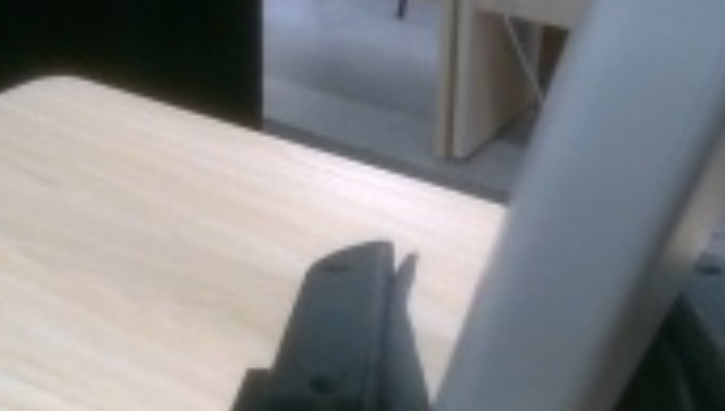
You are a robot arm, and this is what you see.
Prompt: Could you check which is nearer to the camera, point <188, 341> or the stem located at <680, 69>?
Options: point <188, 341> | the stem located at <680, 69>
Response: the stem located at <680, 69>

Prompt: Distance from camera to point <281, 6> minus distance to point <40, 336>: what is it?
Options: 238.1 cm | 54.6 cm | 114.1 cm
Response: 238.1 cm

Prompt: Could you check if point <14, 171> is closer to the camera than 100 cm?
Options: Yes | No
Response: Yes

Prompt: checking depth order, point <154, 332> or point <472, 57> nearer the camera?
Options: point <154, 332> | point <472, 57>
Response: point <154, 332>

